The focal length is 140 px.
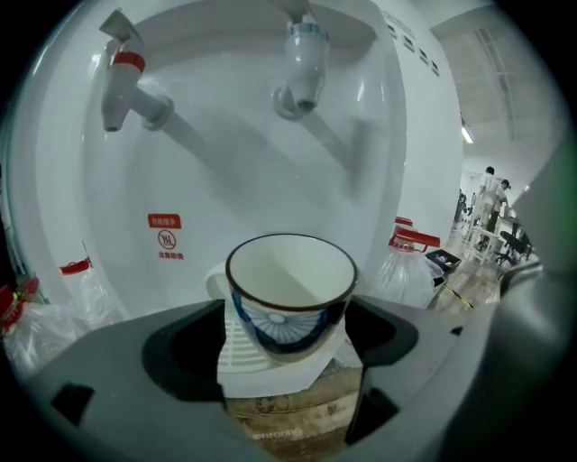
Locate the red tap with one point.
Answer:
(123, 81)

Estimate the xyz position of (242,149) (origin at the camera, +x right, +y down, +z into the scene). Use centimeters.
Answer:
(-3.3, -5.8, 8.6)

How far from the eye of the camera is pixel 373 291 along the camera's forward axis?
0.970ft

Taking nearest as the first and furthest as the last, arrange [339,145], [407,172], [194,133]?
[194,133] < [339,145] < [407,172]

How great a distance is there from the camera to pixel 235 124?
7.7 centimetres

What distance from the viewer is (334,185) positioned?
0.362 feet

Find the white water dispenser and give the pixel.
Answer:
(225, 180)

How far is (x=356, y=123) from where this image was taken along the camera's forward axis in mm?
91

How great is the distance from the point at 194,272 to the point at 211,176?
0.090m

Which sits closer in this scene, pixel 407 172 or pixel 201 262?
pixel 201 262

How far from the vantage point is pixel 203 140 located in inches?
3.03

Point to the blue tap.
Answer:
[297, 68]

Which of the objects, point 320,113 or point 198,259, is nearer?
point 320,113

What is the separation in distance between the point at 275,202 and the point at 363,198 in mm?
83

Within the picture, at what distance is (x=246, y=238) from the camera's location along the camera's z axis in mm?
112

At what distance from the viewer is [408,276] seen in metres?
0.263

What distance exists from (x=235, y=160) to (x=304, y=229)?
7.9 centimetres

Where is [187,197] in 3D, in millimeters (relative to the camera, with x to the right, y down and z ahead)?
(-79, -26, 89)

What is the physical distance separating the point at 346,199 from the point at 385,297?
31.4 cm

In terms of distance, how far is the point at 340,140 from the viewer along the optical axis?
0.315 ft
